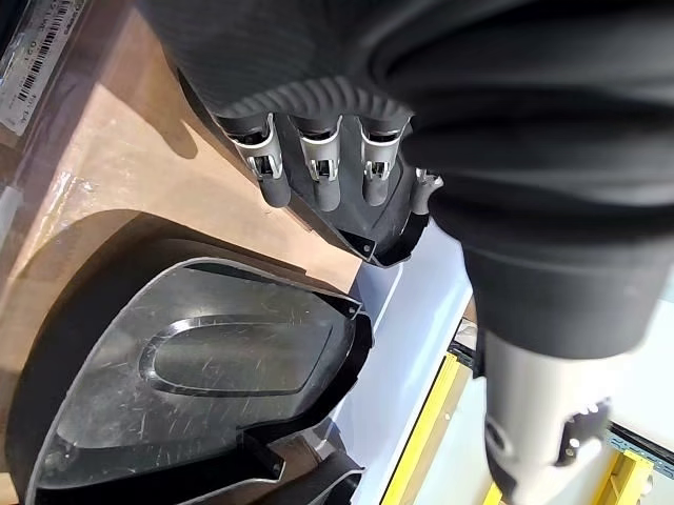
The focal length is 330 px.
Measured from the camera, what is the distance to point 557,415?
6.3 cm

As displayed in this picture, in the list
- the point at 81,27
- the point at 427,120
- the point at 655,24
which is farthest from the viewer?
the point at 81,27

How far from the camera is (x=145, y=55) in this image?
151 millimetres

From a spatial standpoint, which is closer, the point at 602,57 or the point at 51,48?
the point at 602,57

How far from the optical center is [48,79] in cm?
15.7

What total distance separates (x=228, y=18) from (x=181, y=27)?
0.01m

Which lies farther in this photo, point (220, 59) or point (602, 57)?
point (220, 59)

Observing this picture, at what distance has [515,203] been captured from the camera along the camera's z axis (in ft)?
0.17

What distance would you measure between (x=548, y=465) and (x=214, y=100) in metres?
0.12

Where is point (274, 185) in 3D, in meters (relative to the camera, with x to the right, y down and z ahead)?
(-0.036, -0.044, 0.168)

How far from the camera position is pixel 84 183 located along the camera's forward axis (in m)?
0.15

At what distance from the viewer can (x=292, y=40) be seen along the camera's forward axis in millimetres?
65

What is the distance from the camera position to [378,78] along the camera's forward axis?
2.38 inches

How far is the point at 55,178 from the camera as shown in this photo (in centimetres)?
14.3

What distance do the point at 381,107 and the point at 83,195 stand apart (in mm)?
145

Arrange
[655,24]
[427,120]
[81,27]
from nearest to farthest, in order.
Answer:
[655,24]
[427,120]
[81,27]

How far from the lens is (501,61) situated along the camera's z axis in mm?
45

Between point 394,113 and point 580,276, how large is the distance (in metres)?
0.07

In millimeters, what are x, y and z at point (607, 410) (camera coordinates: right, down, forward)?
(50, 27, 63)

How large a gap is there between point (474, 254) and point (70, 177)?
0.567 ft

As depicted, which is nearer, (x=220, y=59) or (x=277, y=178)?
(x=220, y=59)

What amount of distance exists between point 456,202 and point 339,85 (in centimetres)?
3.8

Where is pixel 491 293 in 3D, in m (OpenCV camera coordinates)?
(0.027, 0.004, 0.060)
